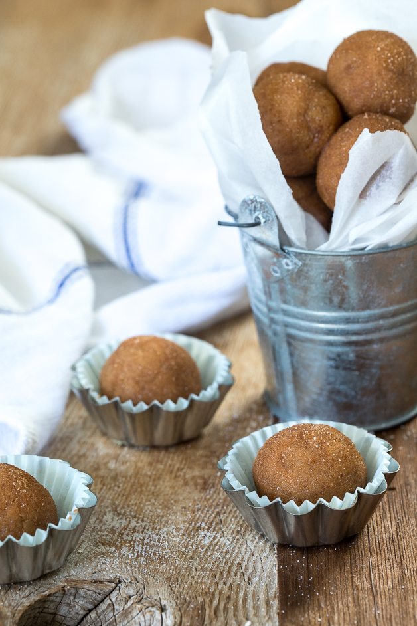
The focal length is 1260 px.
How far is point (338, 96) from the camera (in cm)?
51.6
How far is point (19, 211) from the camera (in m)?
0.68
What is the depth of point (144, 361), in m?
0.53
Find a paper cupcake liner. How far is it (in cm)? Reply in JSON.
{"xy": [309, 512], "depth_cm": 44.5}
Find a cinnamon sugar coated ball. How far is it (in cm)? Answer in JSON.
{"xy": [308, 465], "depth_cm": 45.7}
